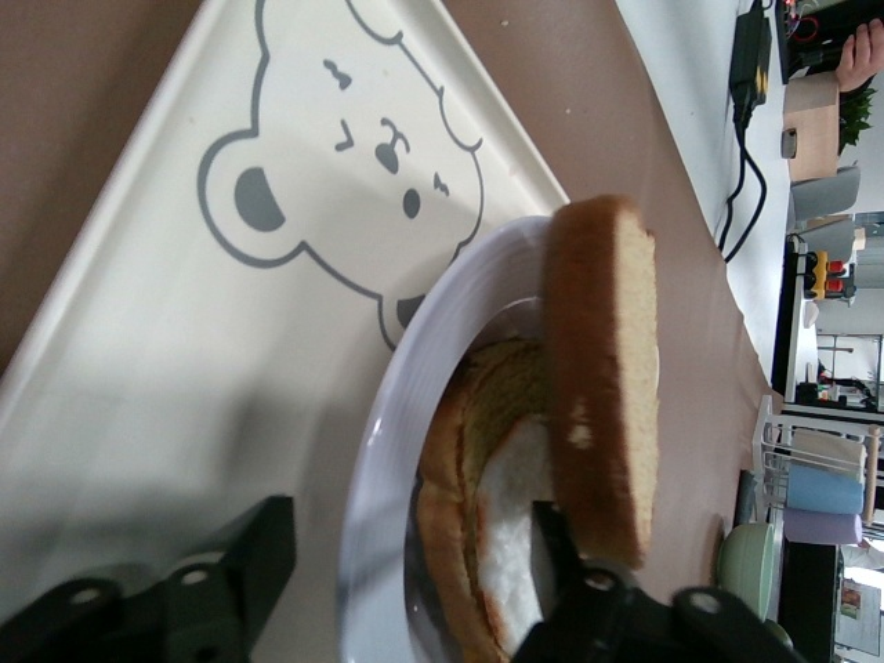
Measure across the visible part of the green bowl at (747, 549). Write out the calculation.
True span ≈ 6.9 cm
Opposite edges: (718, 571), (772, 571)
Span in the image = 772 − 718 = 54 px
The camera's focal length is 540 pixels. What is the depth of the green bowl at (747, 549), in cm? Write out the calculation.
Distance = focal length × true span / span in the image = 540 × 6.9 / 54 = 69.0 cm
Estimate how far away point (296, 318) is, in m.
0.155
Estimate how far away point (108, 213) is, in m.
0.113
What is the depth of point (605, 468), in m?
0.136
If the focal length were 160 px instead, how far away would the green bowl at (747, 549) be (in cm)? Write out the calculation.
Distance = focal length × true span / span in the image = 160 × 6.9 / 54 = 20.4 cm
